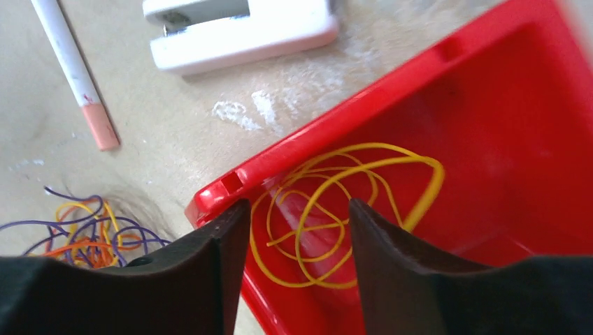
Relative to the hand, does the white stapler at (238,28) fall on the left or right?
Left
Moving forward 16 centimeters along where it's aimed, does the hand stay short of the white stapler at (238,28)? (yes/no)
No
